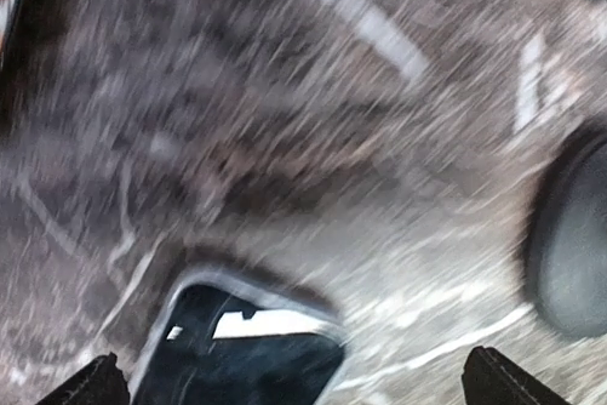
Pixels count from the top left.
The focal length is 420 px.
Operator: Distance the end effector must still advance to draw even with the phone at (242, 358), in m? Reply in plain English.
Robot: In the gripper's forward direction, the gap from the tips to the phone at (242, 358) measures 0.040m.
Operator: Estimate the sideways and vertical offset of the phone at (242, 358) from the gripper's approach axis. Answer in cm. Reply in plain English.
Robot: The sideways and vertical offset from the gripper's axis to the phone at (242, 358) is 2.0cm to the left and 4.1cm down.
